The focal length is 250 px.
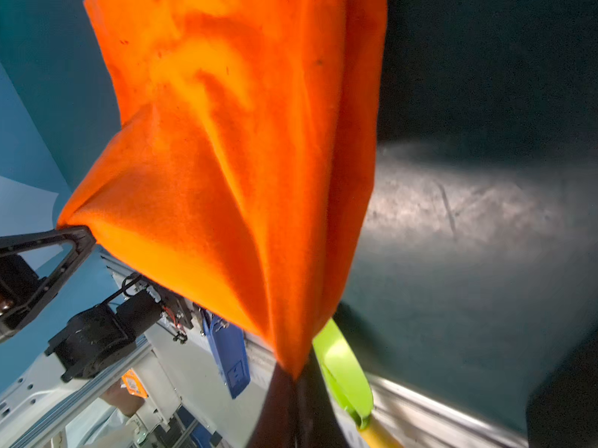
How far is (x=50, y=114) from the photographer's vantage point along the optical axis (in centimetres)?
41.2

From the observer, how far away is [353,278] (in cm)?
18.3

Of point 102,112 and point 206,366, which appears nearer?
point 102,112

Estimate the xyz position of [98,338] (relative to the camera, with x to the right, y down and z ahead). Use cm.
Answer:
(-29.7, 15.7, 36.7)

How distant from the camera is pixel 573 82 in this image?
8.8 cm

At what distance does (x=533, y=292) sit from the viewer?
124 millimetres

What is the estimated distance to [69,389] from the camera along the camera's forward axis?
337 millimetres

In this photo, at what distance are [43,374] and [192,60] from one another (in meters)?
0.437

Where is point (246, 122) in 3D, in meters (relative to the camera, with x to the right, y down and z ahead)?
(-0.024, -0.043, 0.109)

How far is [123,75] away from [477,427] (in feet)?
1.141

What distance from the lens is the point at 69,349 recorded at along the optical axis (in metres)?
0.348

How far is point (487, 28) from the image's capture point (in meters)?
0.093

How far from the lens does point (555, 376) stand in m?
0.136

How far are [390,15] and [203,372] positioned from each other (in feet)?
1.896

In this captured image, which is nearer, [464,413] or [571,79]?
[571,79]

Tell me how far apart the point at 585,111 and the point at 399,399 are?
20.7cm

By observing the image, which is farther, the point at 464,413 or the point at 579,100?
the point at 464,413
